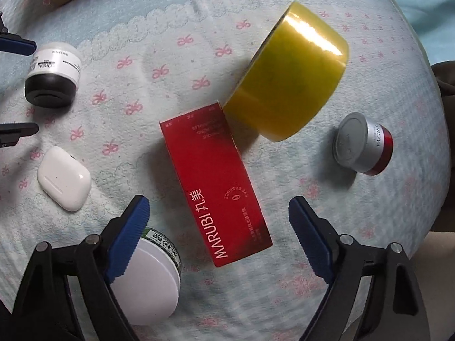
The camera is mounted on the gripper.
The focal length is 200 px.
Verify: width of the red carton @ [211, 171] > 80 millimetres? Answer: No.
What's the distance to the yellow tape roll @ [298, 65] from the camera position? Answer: 82 millimetres.
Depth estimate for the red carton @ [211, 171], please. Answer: 118 millimetres.
